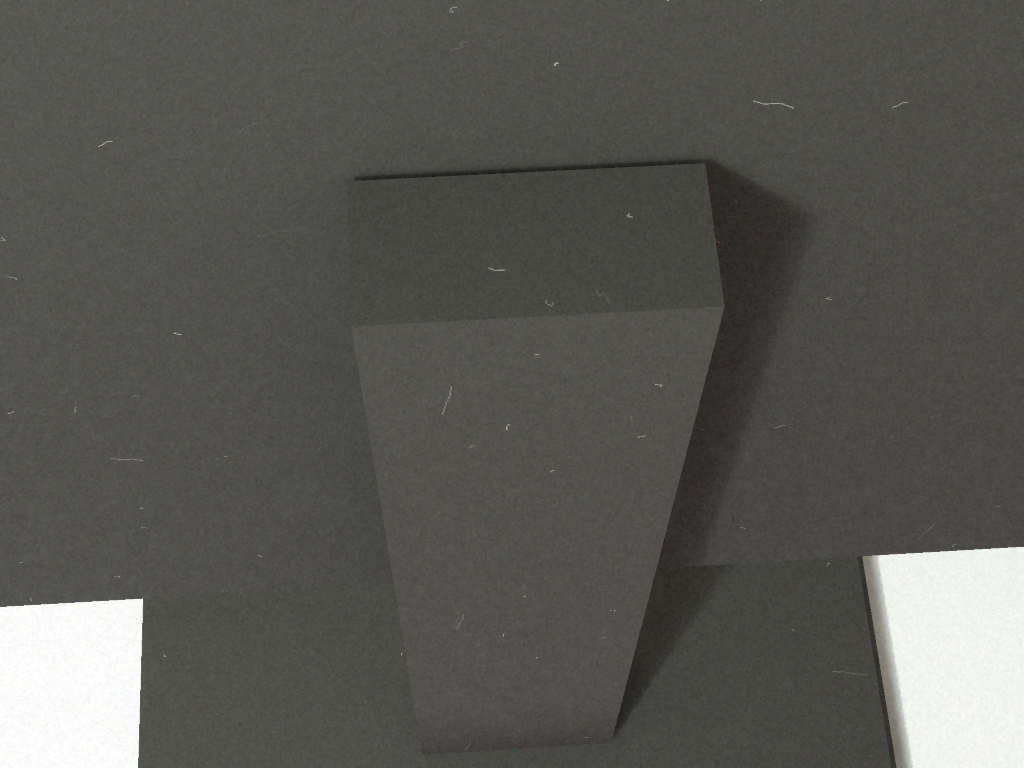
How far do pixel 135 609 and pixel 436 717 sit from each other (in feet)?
0.39

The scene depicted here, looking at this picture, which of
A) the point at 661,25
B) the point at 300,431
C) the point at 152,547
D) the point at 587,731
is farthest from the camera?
the point at 587,731

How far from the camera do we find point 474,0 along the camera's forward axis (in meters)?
0.22

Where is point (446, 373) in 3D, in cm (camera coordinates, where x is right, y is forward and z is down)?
(-1.0, 26.4, -0.2)

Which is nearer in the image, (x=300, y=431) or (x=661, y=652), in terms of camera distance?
(x=300, y=431)

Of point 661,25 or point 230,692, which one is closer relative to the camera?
point 661,25

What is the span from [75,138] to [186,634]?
28.5 centimetres

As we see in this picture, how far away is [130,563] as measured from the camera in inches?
16.06

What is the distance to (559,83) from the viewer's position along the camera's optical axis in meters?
0.24

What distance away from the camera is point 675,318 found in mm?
252

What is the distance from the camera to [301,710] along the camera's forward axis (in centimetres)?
49.7

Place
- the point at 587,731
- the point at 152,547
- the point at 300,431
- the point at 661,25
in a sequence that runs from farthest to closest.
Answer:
the point at 587,731, the point at 152,547, the point at 300,431, the point at 661,25

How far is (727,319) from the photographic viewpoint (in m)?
0.31

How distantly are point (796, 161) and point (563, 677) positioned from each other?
0.20 meters

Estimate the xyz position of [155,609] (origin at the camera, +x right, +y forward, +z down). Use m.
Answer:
(-0.107, 0.510, 0.068)

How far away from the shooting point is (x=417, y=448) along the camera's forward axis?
0.951ft

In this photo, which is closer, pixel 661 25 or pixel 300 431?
pixel 661 25

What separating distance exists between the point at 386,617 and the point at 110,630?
0.09m

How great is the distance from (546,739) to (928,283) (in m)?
0.23

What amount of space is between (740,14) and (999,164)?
63 millimetres

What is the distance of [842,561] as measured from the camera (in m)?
0.52

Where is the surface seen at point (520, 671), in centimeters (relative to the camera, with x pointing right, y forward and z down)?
(0.2, 41.9, 7.1)

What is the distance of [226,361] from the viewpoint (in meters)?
0.31
